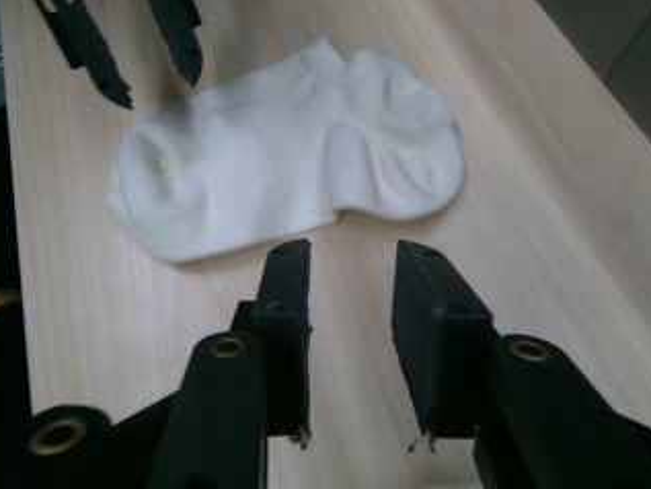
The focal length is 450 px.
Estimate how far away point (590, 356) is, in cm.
15.3
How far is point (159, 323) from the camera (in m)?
0.171
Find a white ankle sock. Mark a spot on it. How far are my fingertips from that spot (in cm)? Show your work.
Where the fingertips would meet: pixel (342, 268), depth ≈ 11.2 cm
White ankle sock: pixel (284, 151), depth ≈ 19.2 cm
Forward = object depth - fingertip depth = 19.2 - 11.2 = 8.0 cm
Right of the fingertips ≈ -1.9 cm
Down from the fingertips ≈ -4.6 cm
Total distance = sqrt(forward^2 + right^2 + down^2) = sqrt(8.0^2 + (-1.9)^2 + (-4.6)^2) = 9.4 cm
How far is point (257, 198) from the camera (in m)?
0.185
